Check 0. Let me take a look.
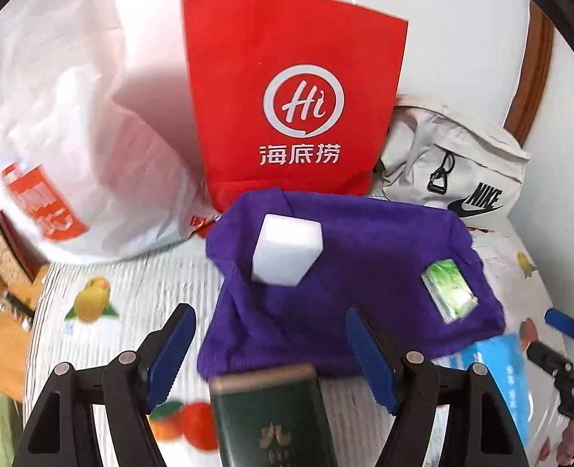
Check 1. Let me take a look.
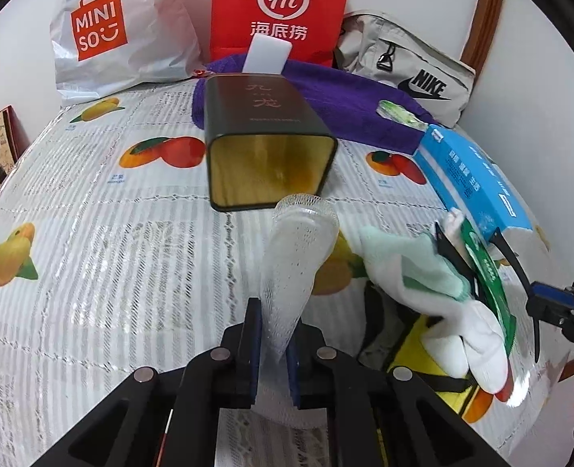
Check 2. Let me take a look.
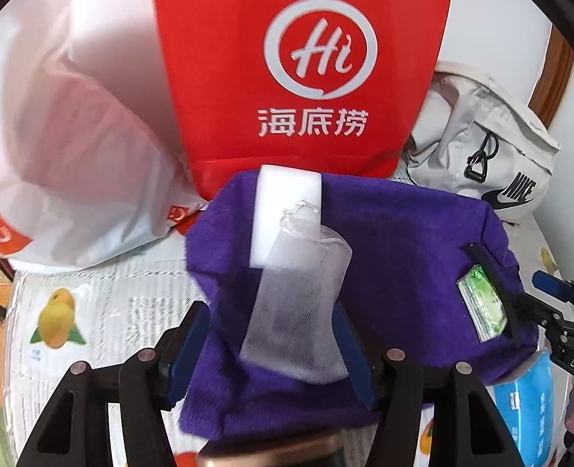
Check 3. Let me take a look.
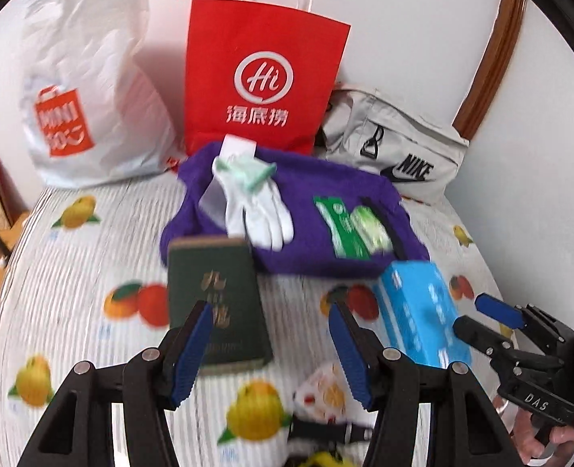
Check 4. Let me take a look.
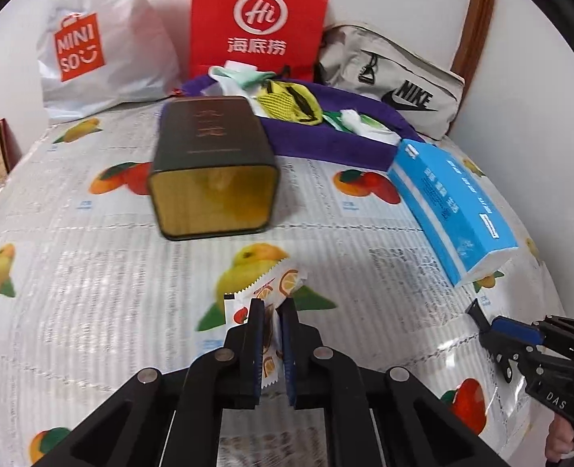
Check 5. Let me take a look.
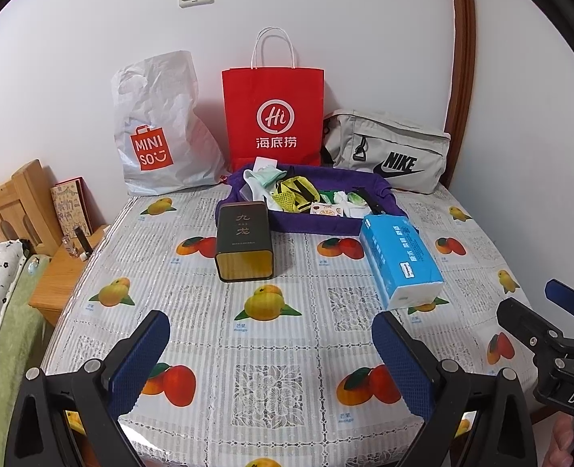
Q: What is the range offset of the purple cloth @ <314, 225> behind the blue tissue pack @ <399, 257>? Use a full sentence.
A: Compared with the blue tissue pack @ <399, 257>, the purple cloth @ <314, 225> is farther from the lens by 11.3 cm.
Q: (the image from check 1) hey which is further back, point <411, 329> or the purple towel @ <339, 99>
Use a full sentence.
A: Given point <411, 329> and the purple towel @ <339, 99>, the farther one from the lens is the purple towel @ <339, 99>.
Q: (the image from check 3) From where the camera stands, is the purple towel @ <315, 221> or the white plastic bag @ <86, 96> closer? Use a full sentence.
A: Of the purple towel @ <315, 221> and the white plastic bag @ <86, 96>, the shallower in depth is the white plastic bag.
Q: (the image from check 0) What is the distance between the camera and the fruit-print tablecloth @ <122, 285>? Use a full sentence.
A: The z-distance from the camera to the fruit-print tablecloth @ <122, 285> is 24.4 cm.
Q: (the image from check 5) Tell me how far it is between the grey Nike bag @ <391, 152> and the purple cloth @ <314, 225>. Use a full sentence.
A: The distance from the grey Nike bag @ <391, 152> to the purple cloth @ <314, 225> is 30.0 cm.
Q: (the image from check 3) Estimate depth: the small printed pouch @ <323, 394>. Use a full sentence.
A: The camera depth at the small printed pouch @ <323, 394> is 21.1 cm.
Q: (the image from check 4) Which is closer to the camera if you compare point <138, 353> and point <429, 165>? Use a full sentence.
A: Weighing point <138, 353> against point <429, 165> for camera distance, the nearer is point <138, 353>.
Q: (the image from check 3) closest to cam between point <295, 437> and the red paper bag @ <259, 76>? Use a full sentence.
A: Between point <295, 437> and the red paper bag @ <259, 76>, the one more in the foreground is point <295, 437>.
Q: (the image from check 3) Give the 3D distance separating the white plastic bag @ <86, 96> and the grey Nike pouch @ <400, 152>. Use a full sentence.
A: The straight-line distance between the white plastic bag @ <86, 96> and the grey Nike pouch @ <400, 152> is 48.9 cm.
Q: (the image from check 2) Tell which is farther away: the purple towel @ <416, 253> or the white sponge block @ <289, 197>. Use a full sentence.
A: Of the purple towel @ <416, 253> and the white sponge block @ <289, 197>, the more remote from the camera is the purple towel.
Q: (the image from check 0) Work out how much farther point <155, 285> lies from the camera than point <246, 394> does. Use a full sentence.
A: The offset in depth of point <155, 285> relative to point <246, 394> is 11.0 cm.
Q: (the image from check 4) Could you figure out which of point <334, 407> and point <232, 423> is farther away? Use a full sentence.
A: Depth comparison of point <334, 407> and point <232, 423>: the farther is point <232, 423>.
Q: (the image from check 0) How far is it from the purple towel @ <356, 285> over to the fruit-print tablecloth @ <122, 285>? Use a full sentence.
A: The real-world distance between the purple towel @ <356, 285> and the fruit-print tablecloth @ <122, 285> is approximately 27.8 cm.
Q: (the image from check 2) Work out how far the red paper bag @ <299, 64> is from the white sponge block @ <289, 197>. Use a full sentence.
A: distance from the red paper bag @ <299, 64> to the white sponge block @ <289, 197> is roughly 10.2 cm
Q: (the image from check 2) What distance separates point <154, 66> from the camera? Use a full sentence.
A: The image puts point <154, 66> at a depth of 19.7 cm.
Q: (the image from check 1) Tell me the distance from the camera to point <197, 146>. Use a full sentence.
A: The camera is separated from point <197, 146> by 21.1 cm.
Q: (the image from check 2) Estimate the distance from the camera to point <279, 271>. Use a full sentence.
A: From the lens, point <279, 271> is about 15.9 cm away.
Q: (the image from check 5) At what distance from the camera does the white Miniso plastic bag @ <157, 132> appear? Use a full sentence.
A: The camera is separated from the white Miniso plastic bag @ <157, 132> by 42.2 cm.
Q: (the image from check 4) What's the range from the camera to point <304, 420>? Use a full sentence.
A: The z-distance from the camera to point <304, 420> is 10.5 cm.
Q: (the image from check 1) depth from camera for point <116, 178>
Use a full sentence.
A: The distance from the camera to point <116, 178> is 17.1 cm.
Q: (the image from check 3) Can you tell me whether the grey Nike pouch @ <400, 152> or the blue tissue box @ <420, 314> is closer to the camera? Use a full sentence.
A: Of the two, the grey Nike pouch @ <400, 152> and the blue tissue box @ <420, 314>, the one nearest the camera is the blue tissue box.
